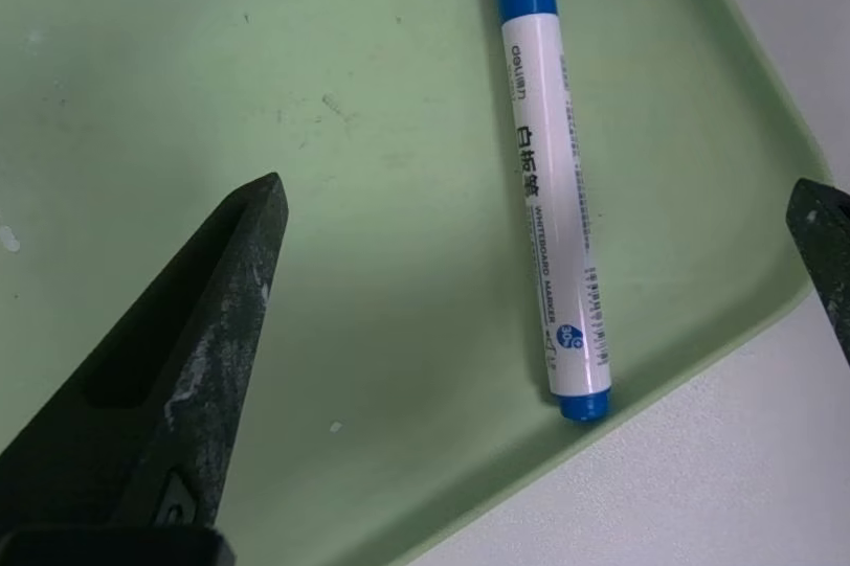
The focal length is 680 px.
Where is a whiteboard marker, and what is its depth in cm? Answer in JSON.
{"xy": [546, 155], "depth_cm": 17.4}
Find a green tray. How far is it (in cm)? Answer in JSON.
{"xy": [80, 102], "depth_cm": 17.7}
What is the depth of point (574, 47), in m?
0.189
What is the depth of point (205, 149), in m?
0.180
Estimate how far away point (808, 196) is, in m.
0.115
